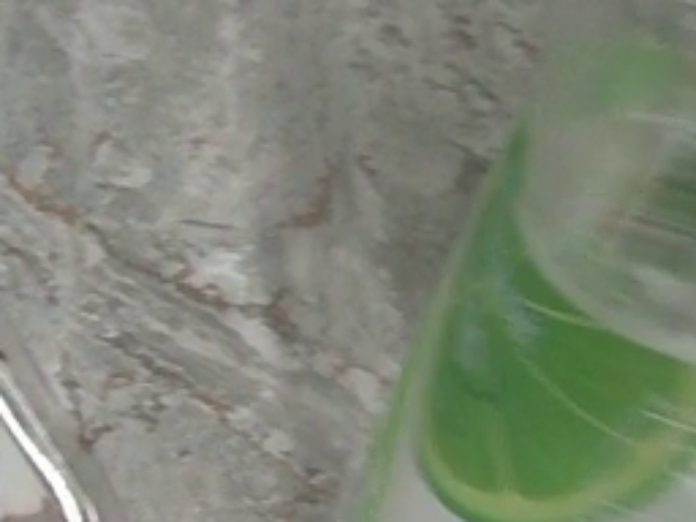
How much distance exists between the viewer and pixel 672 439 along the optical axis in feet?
0.349

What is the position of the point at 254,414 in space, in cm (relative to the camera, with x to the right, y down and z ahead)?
(-1.9, 3.1, 22.7)

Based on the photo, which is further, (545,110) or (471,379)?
(545,110)

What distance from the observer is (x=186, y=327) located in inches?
8.74

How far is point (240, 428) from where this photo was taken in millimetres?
232

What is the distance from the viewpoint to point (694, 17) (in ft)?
0.454

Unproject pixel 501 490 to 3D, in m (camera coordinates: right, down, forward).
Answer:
(0.017, 0.024, 0.117)

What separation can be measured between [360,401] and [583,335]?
0.105 m

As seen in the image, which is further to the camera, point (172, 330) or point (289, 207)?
point (172, 330)

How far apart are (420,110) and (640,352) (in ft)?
0.234

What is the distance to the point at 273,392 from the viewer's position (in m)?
0.221

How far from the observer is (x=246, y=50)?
176 millimetres

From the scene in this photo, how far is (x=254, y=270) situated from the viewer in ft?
0.669

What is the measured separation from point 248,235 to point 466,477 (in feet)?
0.294

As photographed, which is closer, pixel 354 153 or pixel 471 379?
pixel 471 379

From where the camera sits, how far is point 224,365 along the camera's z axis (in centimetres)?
22.3
